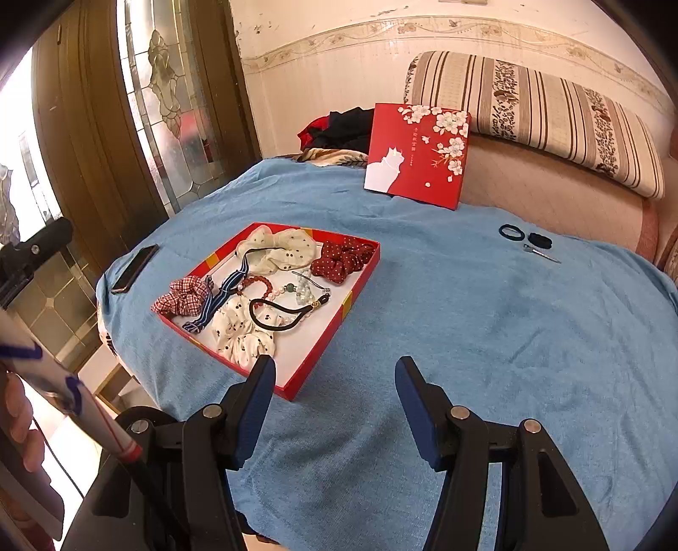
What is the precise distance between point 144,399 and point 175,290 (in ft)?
2.283

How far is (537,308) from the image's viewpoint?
0.948 ft

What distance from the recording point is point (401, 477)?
179 mm

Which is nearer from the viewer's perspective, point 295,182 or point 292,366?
point 292,366

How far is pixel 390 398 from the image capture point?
239 mm

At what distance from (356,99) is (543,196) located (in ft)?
2.519

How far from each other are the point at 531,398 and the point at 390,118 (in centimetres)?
60.7

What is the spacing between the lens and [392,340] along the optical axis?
29.3cm

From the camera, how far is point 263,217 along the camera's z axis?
553 mm

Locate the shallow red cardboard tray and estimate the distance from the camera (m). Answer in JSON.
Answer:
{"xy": [360, 278], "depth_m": 0.335}

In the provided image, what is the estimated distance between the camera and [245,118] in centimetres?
102.9

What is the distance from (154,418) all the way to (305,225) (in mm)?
421

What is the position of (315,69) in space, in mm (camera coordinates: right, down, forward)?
(-83, -944, 799)

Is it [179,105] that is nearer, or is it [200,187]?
[179,105]

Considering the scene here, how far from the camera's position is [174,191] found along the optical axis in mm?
917

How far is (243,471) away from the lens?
196 mm

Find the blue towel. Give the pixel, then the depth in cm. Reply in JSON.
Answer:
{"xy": [487, 339], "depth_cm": 27.1}

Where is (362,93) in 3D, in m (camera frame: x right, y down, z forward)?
(0.107, -0.765, 0.781)
